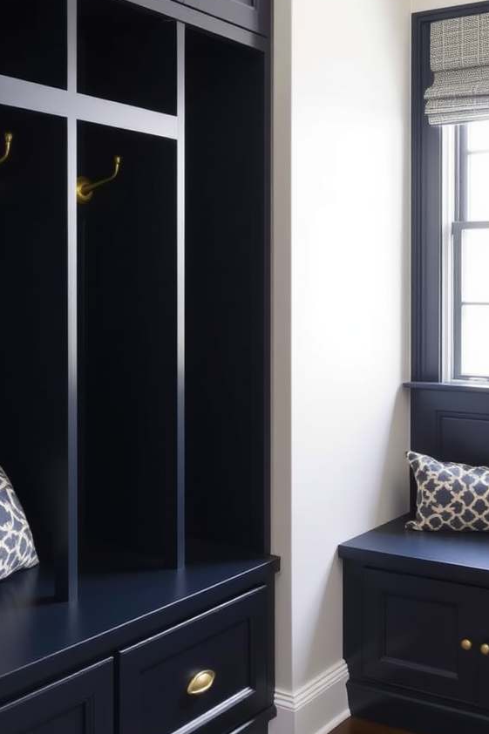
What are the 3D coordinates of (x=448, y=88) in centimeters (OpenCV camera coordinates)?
(73, -99, 355)

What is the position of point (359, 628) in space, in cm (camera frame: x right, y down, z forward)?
(37, 84, 324)

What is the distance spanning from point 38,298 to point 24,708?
945mm

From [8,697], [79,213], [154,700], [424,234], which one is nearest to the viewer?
[8,697]

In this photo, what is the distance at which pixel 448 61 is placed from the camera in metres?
3.55

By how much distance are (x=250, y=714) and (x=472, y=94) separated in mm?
2189

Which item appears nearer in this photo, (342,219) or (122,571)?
(122,571)

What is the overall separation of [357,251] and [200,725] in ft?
5.09

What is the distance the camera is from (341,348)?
10.6 ft

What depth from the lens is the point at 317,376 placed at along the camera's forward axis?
10.1 feet

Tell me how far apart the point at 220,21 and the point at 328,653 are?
1.94 m

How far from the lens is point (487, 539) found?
3.32 m

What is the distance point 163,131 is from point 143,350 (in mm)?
599

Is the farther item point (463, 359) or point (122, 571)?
point (463, 359)

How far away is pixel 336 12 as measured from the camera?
10.2 ft

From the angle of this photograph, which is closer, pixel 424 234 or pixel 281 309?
pixel 281 309

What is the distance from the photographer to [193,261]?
3.10 meters

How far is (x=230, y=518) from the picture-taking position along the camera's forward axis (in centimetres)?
305

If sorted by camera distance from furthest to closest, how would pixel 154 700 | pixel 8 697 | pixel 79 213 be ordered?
pixel 79 213
pixel 154 700
pixel 8 697

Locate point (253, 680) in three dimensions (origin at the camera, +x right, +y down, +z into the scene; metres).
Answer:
(0.03, 0.90, 2.90)

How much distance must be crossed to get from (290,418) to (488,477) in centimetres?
85

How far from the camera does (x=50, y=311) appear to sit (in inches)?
95.4

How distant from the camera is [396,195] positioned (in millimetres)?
3558
